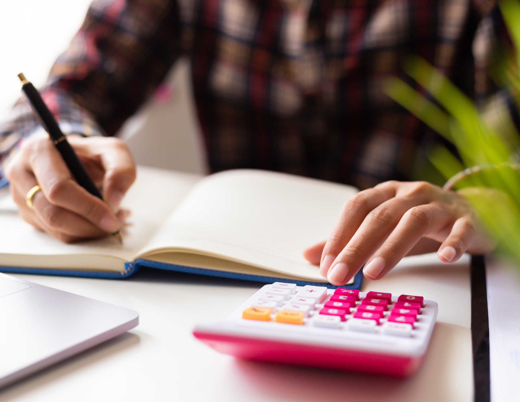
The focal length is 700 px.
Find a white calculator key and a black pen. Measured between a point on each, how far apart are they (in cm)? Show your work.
White calculator key: at (326, 320), depth ≈ 34.6 cm
Black pen: at (60, 140), depth ≈ 52.8 cm
Gap in the image plane ≈ 21.2 cm
Depth gap = 52.8 - 34.6 = 18.2 cm
Total distance = √(gap in the image plane² + depth gap²) = √(21.2² + 18.2²) = 27.9 cm
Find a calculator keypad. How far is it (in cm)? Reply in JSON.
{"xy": [337, 308], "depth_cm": 36.5}
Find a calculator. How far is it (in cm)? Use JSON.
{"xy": [328, 328], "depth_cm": 34.5}
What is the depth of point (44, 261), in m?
0.479
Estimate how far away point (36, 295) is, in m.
0.413
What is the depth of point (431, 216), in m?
0.439
